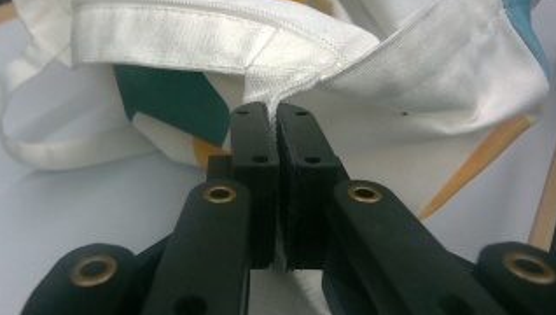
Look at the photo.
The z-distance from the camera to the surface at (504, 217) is 30 cm.
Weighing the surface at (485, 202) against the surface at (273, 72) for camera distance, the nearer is the surface at (273, 72).
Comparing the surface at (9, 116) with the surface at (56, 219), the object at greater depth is the surface at (9, 116).
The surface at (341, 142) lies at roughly 16 cm from the camera.
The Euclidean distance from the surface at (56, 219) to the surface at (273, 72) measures 20 cm.
